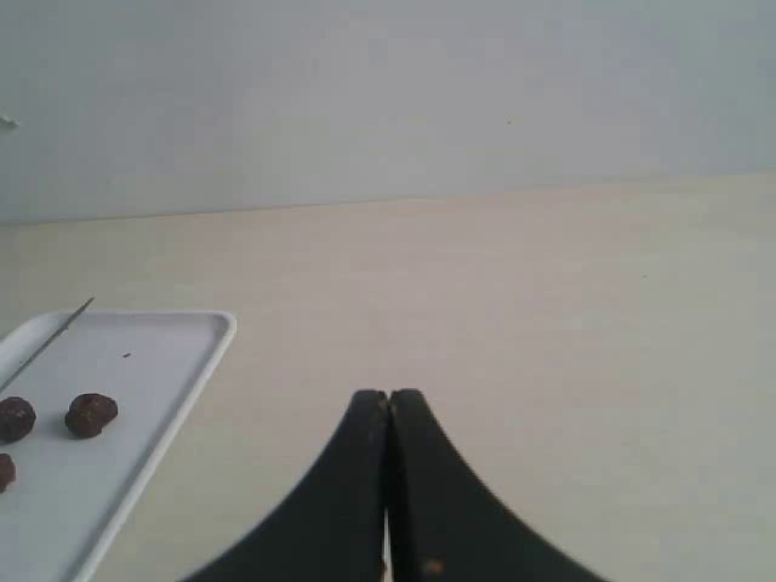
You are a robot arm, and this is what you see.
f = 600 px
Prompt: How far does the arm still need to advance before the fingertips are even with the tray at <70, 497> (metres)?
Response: 0.186

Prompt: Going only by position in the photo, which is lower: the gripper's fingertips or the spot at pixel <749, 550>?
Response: the spot at pixel <749, 550>

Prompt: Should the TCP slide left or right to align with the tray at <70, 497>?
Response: left

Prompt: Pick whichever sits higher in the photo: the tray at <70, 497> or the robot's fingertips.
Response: the robot's fingertips

